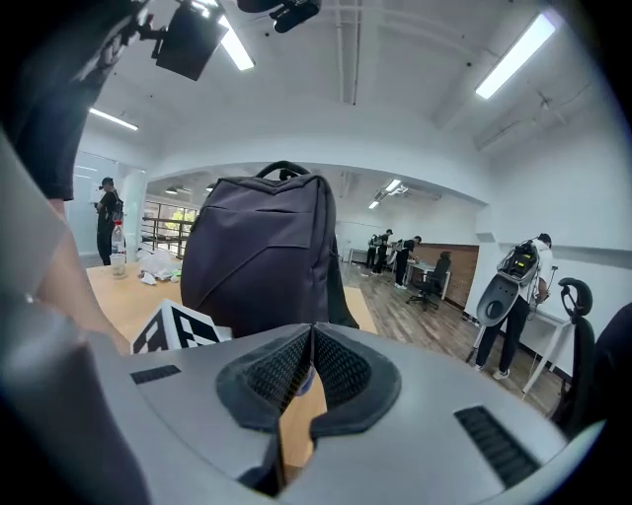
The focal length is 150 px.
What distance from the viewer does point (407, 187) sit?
351.6 centimetres

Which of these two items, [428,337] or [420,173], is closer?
[428,337]

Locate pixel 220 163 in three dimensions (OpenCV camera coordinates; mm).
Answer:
(-1804, -1689, 2403)

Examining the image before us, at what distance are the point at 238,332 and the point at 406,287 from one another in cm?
466.6

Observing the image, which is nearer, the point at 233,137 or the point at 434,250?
the point at 233,137

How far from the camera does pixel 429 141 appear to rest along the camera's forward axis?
1771 mm

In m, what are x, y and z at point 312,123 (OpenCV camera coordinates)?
(-0.013, -2.115, 2.071)

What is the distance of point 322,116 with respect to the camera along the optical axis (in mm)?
2025

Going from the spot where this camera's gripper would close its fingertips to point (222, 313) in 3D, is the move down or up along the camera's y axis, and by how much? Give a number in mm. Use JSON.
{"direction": "down", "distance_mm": 47}

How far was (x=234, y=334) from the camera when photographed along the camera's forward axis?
0.203m

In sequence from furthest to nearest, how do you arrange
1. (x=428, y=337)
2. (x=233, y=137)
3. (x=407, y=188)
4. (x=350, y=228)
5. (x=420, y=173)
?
1. (x=350, y=228)
2. (x=407, y=188)
3. (x=233, y=137)
4. (x=420, y=173)
5. (x=428, y=337)

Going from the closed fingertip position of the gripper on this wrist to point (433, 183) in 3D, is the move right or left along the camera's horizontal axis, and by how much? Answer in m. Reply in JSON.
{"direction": "right", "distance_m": 1.895}

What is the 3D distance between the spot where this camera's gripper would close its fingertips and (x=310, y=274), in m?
0.112

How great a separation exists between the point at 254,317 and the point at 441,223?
4.801 m

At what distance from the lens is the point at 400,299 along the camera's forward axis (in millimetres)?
2888

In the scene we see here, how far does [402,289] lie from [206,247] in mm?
4423

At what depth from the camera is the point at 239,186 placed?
311 mm

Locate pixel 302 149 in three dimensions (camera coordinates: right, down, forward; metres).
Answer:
(-0.173, -1.628, 2.157)

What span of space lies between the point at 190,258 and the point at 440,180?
296.9cm

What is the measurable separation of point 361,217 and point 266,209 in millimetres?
5894

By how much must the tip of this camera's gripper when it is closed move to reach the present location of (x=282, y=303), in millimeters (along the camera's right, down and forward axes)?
(-36, 23, 95)

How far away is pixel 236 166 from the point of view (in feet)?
8.152

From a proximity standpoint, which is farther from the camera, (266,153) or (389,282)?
(389,282)

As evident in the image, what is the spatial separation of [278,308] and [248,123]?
340.7 centimetres

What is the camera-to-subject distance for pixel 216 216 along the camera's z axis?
234mm

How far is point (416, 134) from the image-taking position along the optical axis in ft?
5.905

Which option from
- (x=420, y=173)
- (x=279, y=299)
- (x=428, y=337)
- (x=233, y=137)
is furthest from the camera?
(x=233, y=137)
